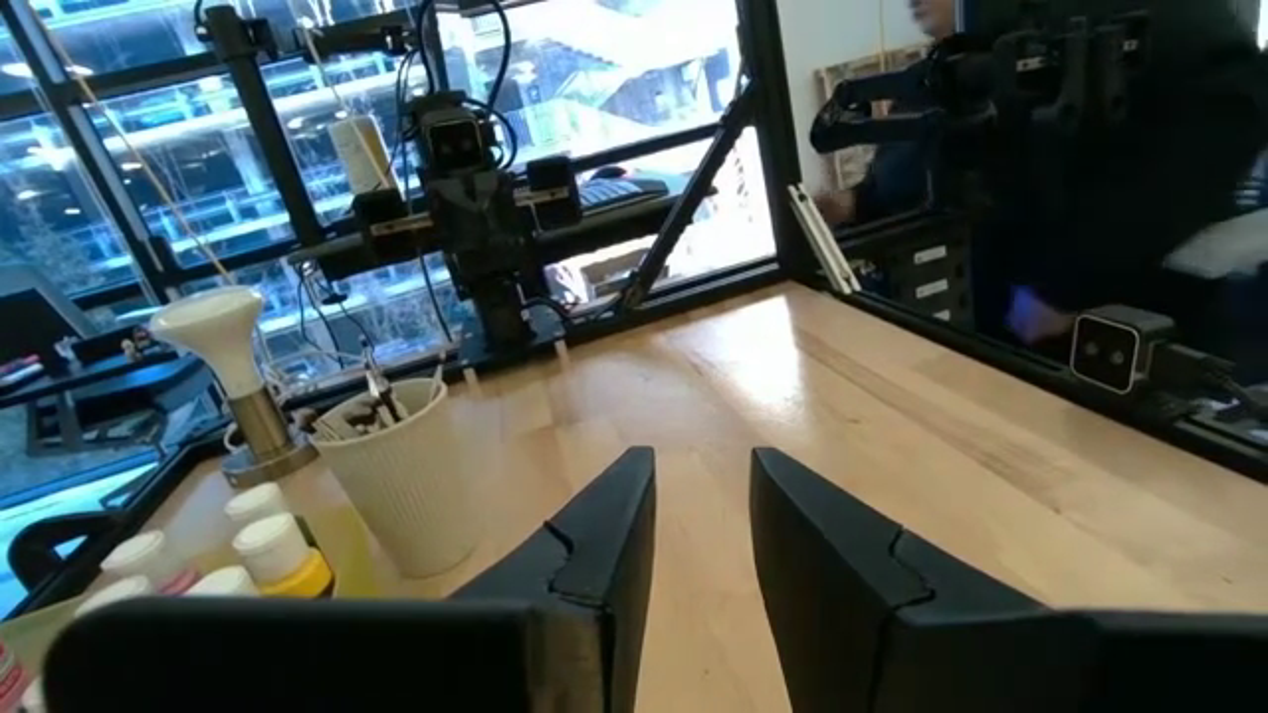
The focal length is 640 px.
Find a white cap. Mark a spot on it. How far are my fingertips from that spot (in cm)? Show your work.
Where the fingertips would meet: pixel (699, 475), depth ≈ 11.0 cm
White cap: pixel (270, 545), depth ≈ 29.2 cm
Forward = object depth − fingertip depth = 29.2 − 11.0 = 18.2 cm
Right of the fingertips ≈ -18.0 cm
Down from the fingertips ≈ 6.5 cm
Straight-line distance = √(forward² + right² + down²) = √(18.2² + (-18.0)² + 6.5²) = 26.4 cm
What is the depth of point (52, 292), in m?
2.02
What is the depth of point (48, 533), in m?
0.54
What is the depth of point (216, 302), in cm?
59.1
